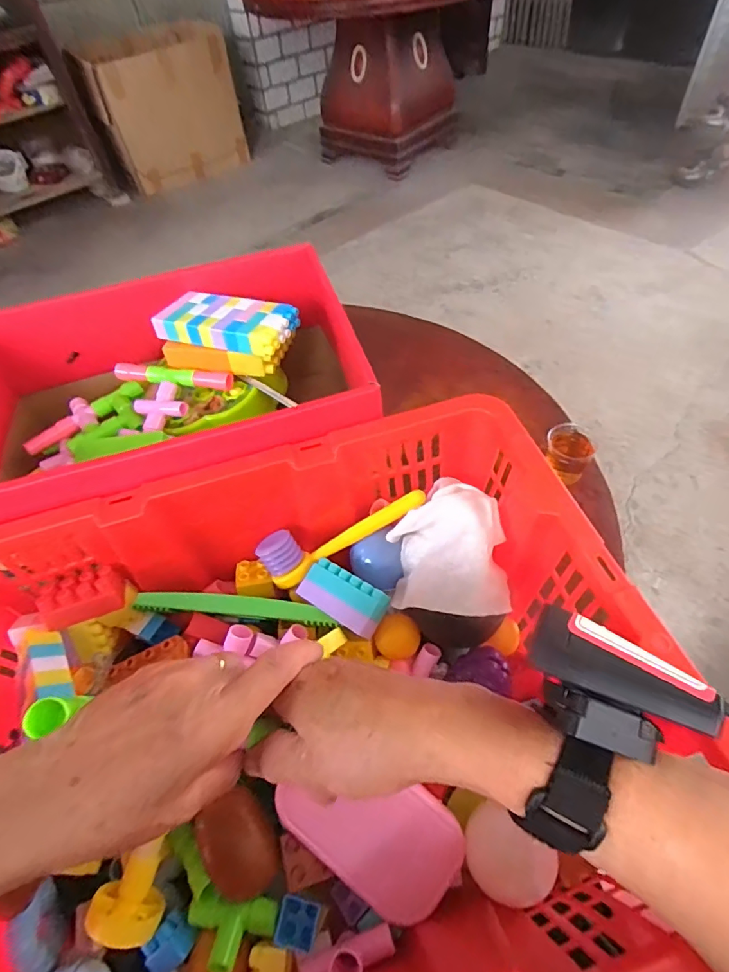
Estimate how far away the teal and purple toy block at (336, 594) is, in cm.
39.8
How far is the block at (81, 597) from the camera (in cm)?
40.6
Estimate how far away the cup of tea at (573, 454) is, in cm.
53.2
